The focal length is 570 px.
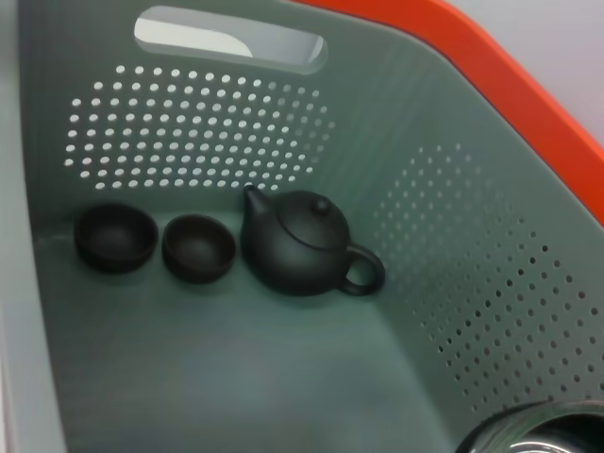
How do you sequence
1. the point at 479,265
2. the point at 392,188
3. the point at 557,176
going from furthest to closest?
the point at 392,188
the point at 479,265
the point at 557,176

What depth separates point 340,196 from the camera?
0.42m

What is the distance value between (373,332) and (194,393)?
13.8 centimetres

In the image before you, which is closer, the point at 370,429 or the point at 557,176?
the point at 557,176

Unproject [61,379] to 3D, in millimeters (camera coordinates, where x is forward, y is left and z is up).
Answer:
(293, 125, -76)

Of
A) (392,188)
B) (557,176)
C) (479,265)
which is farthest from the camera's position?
(392,188)

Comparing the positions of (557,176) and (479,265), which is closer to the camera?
(557,176)

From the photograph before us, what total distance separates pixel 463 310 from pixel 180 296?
176 mm

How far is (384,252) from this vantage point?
0.41 meters

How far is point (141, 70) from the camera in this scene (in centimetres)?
30.3

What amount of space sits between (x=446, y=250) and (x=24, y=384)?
0.27 m

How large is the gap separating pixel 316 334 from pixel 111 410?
138 mm

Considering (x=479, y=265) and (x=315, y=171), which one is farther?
(x=315, y=171)

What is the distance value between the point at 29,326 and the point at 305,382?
22.4 centimetres

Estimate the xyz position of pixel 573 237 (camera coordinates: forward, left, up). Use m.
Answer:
(0.292, -0.135, -0.004)

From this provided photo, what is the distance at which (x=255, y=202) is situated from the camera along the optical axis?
0.39m

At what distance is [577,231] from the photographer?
0.954 ft

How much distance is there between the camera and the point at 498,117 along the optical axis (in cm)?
32.1

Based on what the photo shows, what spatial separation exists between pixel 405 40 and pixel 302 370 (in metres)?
0.21

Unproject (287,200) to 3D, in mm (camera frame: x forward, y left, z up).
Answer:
(395, 14, 20)

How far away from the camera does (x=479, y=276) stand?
0.34 metres

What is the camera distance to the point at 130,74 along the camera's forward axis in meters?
0.30

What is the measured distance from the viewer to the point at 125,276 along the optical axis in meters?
0.35
